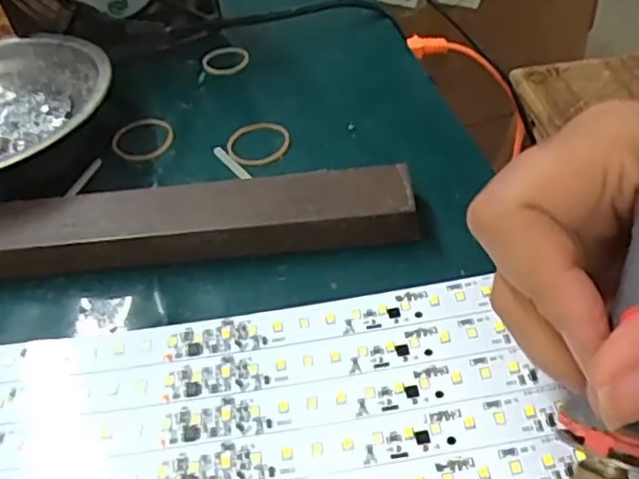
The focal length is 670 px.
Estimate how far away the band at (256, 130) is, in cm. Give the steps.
Endpoints: (226, 144), (291, 144)
True size ≈ 3.4 cm
Size in the image = 291 - 226 = 65 px
Distance = focal length × true size / size in the image = 670 × 3.4 / 65 = 35.0 cm
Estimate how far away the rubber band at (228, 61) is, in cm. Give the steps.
Endpoints: (201, 65), (250, 58)
True size ≈ 3.0 cm
Size in the image = √((250 - 201)² + (65 - 58)²) = 49 px
Distance = focal length × true size / size in the image = 670 × 3.0 / 49 = 41.0 cm
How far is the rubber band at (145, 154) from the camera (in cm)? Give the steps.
Endpoints: (111, 140), (174, 140)
True size ≈ 3.4 cm
Size in the image = 174 - 111 = 63 px
Distance = focal length × true size / size in the image = 670 × 3.4 / 63 = 36.2 cm
